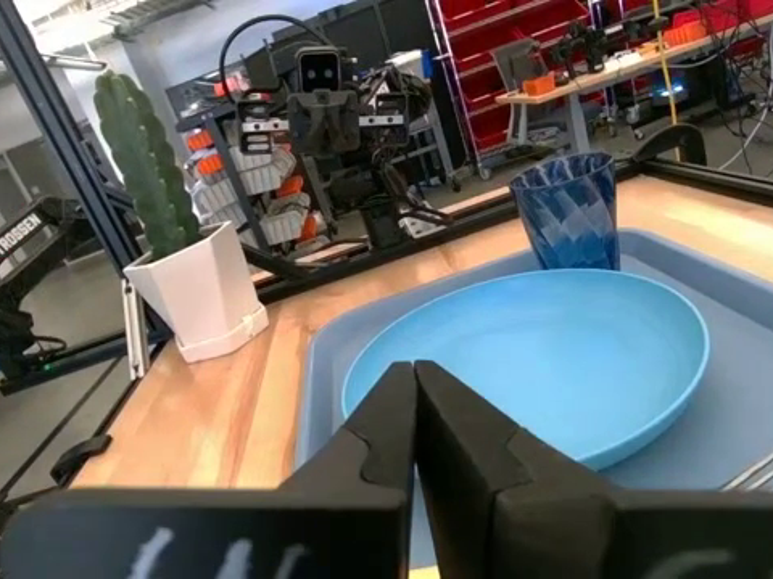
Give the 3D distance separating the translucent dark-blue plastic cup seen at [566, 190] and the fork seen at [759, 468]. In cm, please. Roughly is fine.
~24 cm

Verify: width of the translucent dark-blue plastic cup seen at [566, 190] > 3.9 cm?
yes

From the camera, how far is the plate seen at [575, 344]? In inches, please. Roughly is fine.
~15 in

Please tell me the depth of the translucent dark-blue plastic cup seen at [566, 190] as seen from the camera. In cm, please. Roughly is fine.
~42 cm

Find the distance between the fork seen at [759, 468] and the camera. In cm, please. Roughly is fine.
~26 cm

